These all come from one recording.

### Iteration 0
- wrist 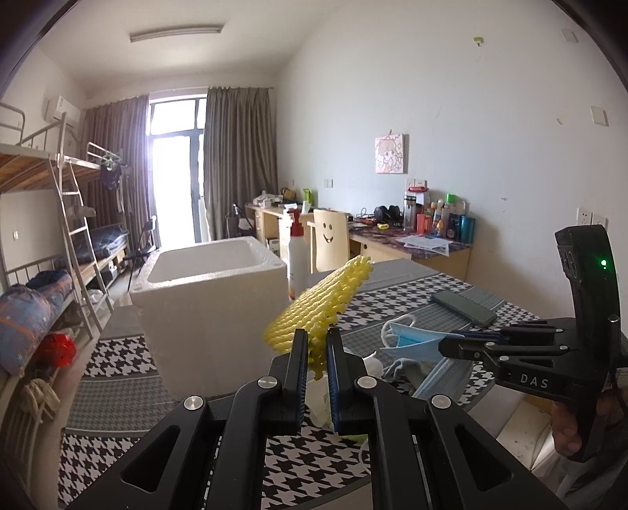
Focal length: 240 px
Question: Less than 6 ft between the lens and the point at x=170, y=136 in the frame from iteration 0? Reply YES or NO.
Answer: NO.


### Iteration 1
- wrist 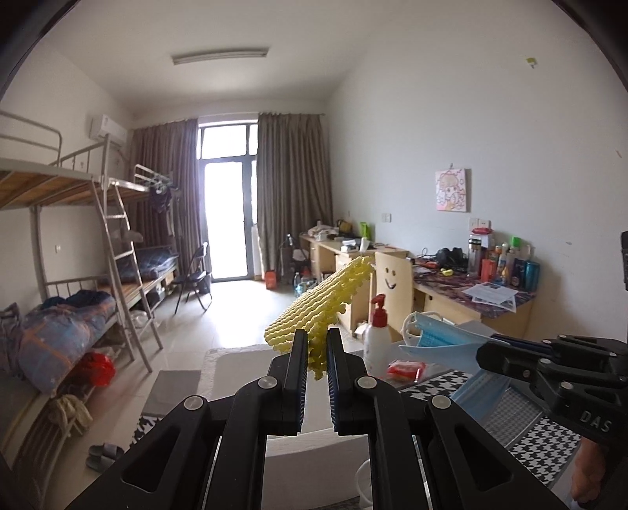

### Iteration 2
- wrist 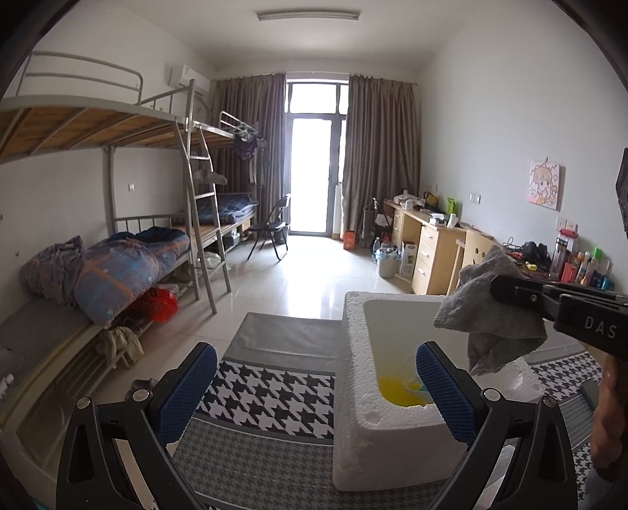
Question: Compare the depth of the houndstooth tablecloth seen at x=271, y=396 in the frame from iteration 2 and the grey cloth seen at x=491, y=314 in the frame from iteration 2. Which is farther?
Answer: The houndstooth tablecloth.

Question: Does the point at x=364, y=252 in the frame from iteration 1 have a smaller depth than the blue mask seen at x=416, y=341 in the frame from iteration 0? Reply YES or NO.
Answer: NO.

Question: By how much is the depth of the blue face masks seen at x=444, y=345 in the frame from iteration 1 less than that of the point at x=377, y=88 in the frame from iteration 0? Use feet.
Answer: 4.3 ft.

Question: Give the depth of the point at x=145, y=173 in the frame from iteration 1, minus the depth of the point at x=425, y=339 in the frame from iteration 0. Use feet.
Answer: 6.4 ft.

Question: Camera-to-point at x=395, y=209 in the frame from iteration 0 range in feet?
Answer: 4.9 ft.

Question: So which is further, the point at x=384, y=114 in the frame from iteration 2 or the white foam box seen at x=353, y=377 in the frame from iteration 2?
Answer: The point at x=384, y=114 in the frame from iteration 2.

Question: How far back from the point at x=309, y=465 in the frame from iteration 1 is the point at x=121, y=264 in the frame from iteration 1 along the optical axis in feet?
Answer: 7.2 ft.

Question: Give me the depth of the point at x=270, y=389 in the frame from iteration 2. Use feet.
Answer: 1.1 ft.

